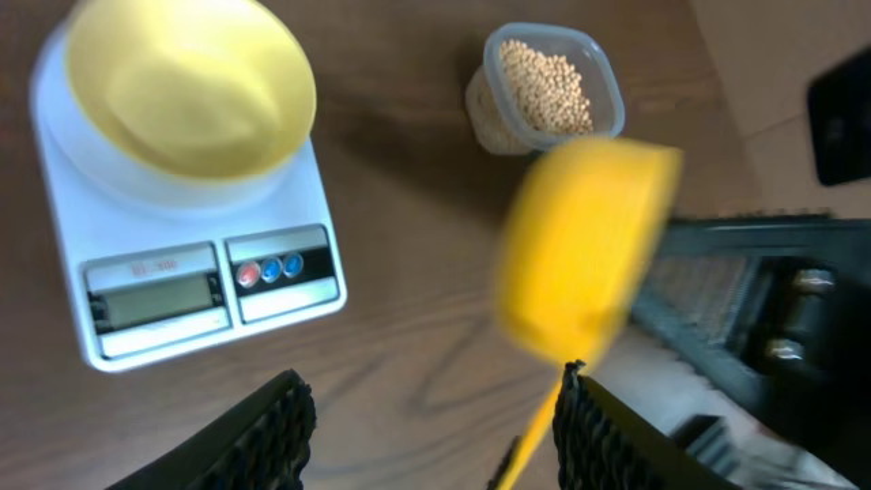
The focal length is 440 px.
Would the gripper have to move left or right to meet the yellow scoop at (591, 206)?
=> That's right.
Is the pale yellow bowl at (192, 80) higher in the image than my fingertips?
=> Yes.
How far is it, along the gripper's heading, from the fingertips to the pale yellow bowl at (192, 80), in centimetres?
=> Roughly 21.6 cm ahead of the tips.
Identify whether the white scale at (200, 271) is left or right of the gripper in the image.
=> I'm going with left.
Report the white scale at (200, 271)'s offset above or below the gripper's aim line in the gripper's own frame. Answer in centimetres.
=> The TCP, moving up or down in gripper coordinates to center on the white scale at (200, 271), needs to go 6.0 cm down.
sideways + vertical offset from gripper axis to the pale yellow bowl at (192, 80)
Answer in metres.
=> You'd move 0.151 m to the left and 0.044 m up.
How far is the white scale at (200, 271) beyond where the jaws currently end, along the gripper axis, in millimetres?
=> 163 mm forward.
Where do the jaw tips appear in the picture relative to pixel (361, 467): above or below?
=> The jaw tips appear above pixel (361, 467) in the picture.
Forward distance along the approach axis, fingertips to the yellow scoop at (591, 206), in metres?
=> About 0.030 m.
